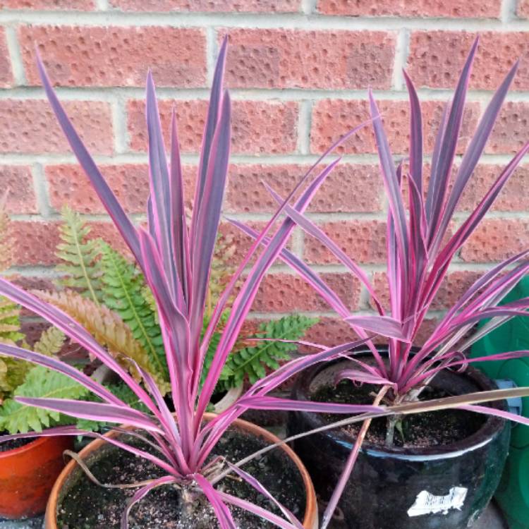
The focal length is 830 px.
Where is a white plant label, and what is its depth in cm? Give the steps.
Pixel: (438, 502)
Edges: (408, 509), (465, 495)
Apparent size = sqrt((465 - 408)^2 + (509 - 495)^2) = 59 px
Real size: about 6.0 cm
Depth = focal length * real size / apparent size = 830 * 6.0 / 59 = 84.4 cm
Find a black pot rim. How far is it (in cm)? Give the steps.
Pixel: (405, 452)
Edges: (290, 412), (500, 431)
Apparent size = sqrt((500 - 290)^2 + (431 - 412)^2) = 211 px
Real size: about 21.4 cm
Depth = focal length * real size / apparent size = 830 * 21.4 / 211 = 84.2 cm
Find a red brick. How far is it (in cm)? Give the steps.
Pixel: (116, 55)
Edges: (22, 52), (205, 58)
Apparent size = sqrt((205 - 22)^2 + (58 - 52)^2) = 183 px
Real size: about 21.4 cm
Depth = focal length * real size / apparent size = 830 * 21.4 / 183 = 97.1 cm
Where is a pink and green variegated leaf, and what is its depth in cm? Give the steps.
Pixel: (251, 291)
Edges: (196, 418), (333, 162)
Apparent size = sqrt((333 - 196)^2 + (418 - 162)^2) = 290 px
Real size: about 27.7 cm
Depth = focal length * real size / apparent size = 830 * 27.7 / 290 = 79.3 cm
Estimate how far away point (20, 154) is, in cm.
101.6
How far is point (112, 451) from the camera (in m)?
0.893
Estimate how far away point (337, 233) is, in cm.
107.8
